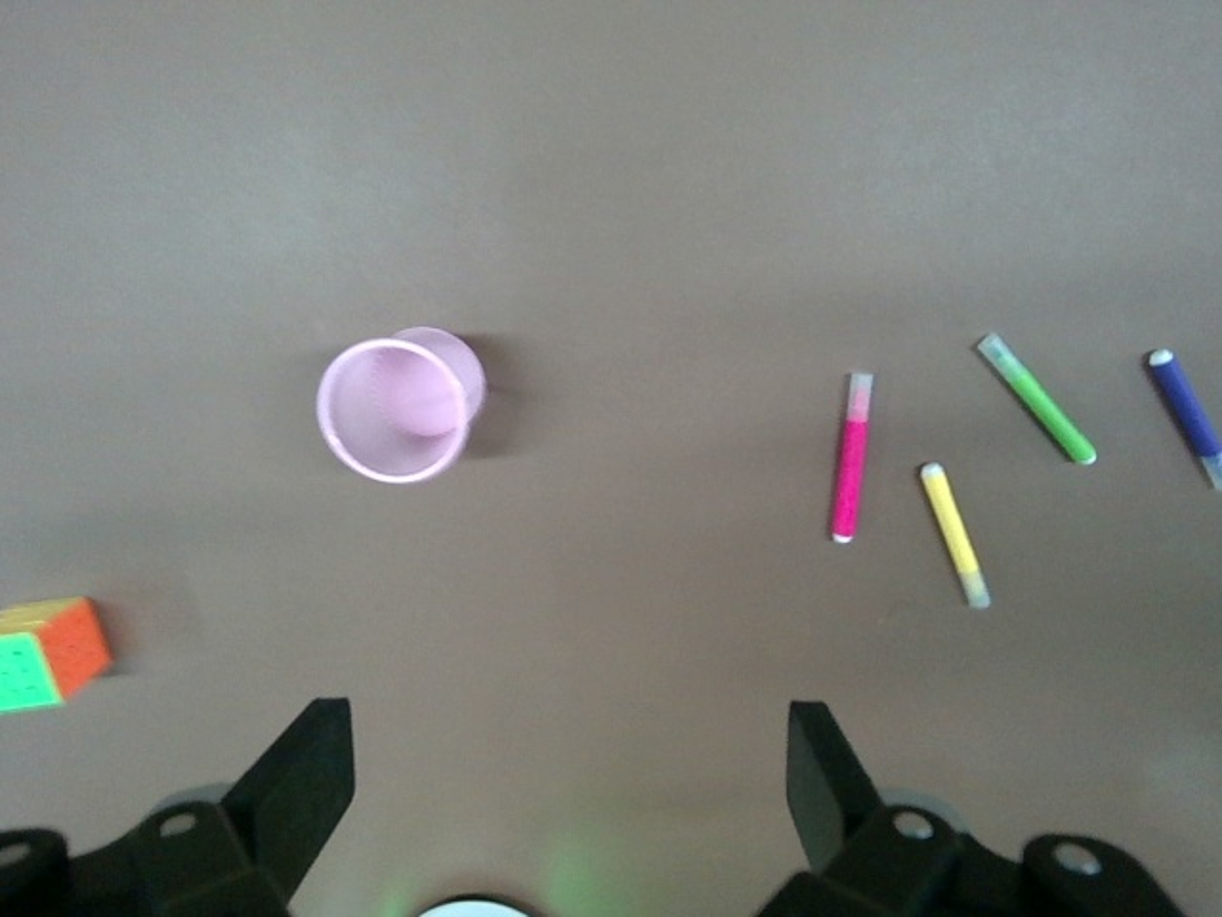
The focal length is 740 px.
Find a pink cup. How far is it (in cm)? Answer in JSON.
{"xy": [396, 407], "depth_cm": 53.8}
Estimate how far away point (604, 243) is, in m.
0.52
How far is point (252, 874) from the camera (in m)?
0.09
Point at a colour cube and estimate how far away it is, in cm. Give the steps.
Pixel: (52, 656)
Opposite edges: (47, 600), (58, 703)
Span in the image = √((58 − 47)² + (703 − 600)²) = 104 px
Real span ≈ 8.1 cm
Distance from the camera = focal length × real span ÷ span in the image = 740 × 8.1 ÷ 104 = 57.6 cm
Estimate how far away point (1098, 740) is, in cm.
64.3
